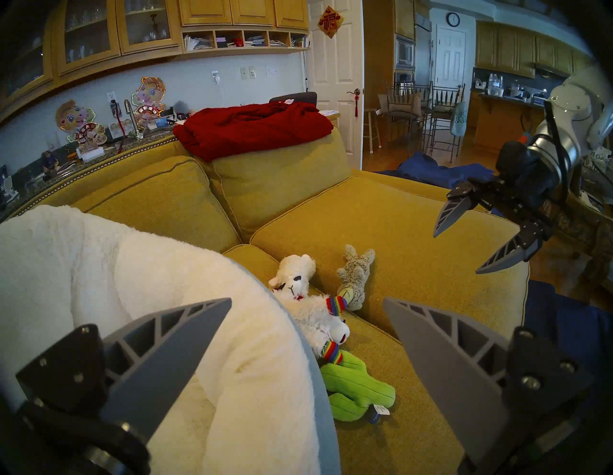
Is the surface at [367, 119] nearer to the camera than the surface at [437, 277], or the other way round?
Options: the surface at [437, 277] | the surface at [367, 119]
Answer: the surface at [437, 277]
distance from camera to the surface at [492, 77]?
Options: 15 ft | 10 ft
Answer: 10 ft
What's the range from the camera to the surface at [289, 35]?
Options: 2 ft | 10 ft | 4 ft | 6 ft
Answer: 6 ft
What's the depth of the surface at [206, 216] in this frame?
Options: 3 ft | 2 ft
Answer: 2 ft
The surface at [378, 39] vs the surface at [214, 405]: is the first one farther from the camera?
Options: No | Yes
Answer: Yes
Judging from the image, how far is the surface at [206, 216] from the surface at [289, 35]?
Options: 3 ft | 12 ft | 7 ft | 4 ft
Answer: 7 ft
